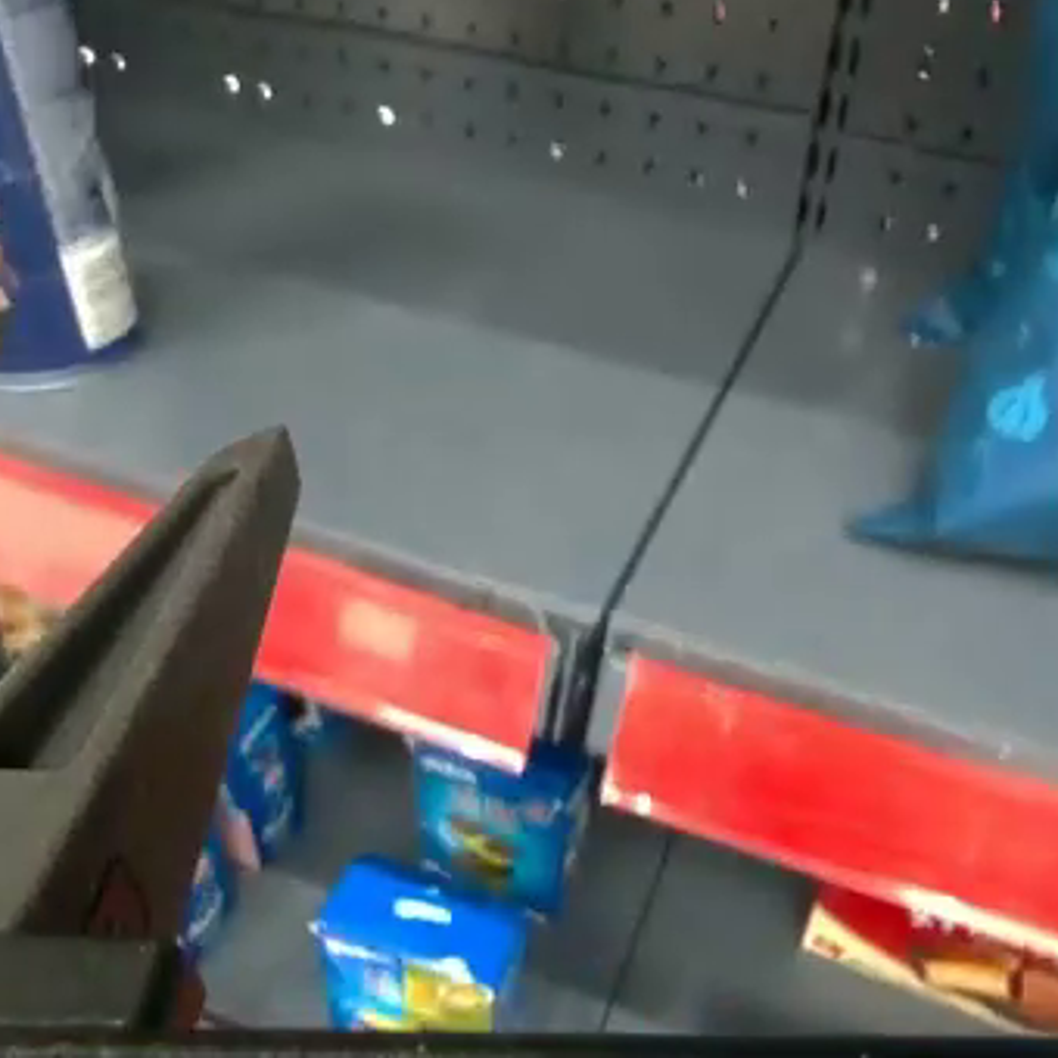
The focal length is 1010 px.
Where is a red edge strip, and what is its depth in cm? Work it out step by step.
Pixel: (919, 826)
Edge pixels: (929, 903), (978, 762)
Size in the image = √((978 − 929)² + (903 − 762)²) = 149 px
Physical size ≈ 4.0 cm
Distance = focal length × physical size ÷ size in the image = 1010 × 4.0 ÷ 149 = 27.1 cm
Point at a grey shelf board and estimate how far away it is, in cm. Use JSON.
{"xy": [959, 655], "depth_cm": 28.5}
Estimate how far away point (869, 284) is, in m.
0.469
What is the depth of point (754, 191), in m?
0.500
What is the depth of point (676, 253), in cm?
47.5
